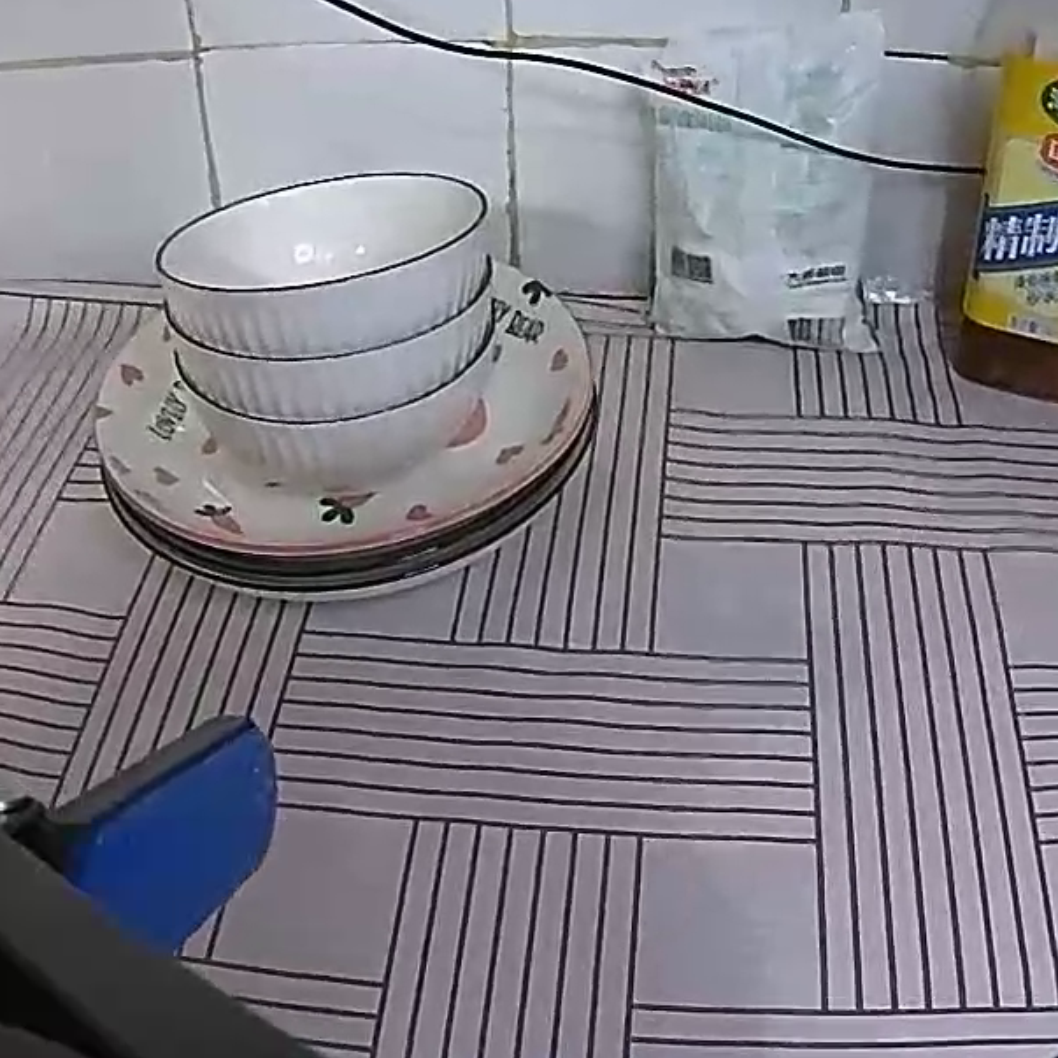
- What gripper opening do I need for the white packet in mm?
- Around 96 mm across.
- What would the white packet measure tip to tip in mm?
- 137 mm or so.
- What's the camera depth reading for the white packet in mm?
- 555 mm, roughly.
